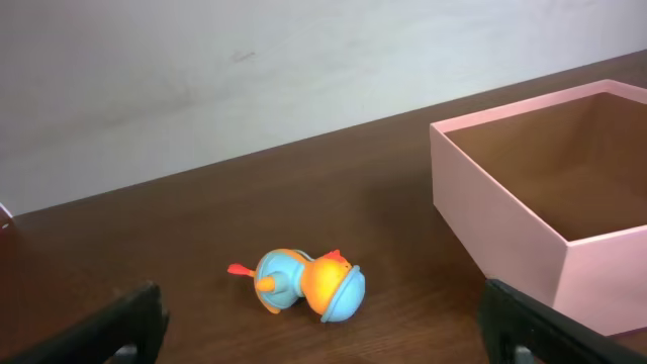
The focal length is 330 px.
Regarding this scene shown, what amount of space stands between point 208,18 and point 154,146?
0.248m

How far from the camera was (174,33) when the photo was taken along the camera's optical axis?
1.703 ft

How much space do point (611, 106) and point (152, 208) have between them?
61.4 centimetres

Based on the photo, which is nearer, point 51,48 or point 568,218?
point 568,218

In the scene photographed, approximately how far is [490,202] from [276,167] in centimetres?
37.5

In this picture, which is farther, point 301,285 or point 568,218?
point 568,218

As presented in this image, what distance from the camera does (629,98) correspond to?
0.305 m

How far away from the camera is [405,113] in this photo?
623 mm

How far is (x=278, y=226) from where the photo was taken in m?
0.412

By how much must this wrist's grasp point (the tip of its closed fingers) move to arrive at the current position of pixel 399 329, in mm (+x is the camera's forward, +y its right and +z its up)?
(166, 60, -83)

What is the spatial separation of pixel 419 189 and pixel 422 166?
0.056 meters

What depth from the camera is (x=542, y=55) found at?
0.616 m

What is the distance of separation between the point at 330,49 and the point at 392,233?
1.168 ft

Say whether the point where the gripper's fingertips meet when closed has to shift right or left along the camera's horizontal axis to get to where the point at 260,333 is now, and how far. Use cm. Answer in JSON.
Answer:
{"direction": "left", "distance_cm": 5.6}

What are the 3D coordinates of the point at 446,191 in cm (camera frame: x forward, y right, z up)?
(33.2, 12.3, -0.9)

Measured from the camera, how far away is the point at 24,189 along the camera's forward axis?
0.608 meters

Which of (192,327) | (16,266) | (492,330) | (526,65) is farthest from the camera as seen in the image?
(526,65)

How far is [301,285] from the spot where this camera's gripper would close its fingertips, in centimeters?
18.8

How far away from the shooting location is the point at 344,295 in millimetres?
259

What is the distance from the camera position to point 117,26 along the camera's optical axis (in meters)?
0.504

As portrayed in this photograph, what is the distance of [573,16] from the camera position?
589 millimetres

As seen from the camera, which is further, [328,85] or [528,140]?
[328,85]

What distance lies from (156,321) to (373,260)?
0.259 m

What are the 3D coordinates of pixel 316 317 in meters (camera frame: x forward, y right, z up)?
(0.287, -0.007, -0.118)

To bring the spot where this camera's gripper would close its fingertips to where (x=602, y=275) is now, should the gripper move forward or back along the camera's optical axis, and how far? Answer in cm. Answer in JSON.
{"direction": "forward", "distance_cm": 9.5}

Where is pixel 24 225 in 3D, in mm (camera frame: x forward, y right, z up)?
(587, -544, -78)

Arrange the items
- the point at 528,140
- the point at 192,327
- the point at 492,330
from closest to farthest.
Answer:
the point at 492,330 < the point at 192,327 < the point at 528,140
